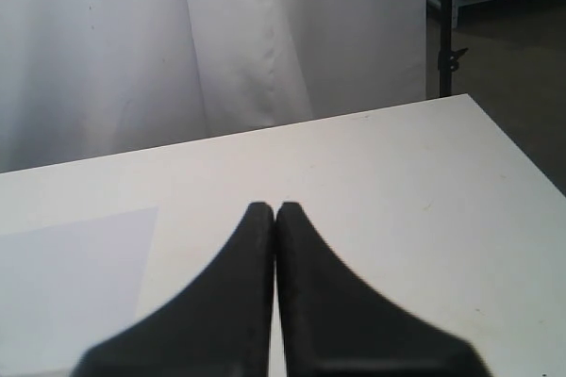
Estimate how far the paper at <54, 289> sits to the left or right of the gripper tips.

20.8cm to the left

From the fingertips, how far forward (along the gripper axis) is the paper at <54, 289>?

27.9cm

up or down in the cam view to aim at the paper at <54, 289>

down

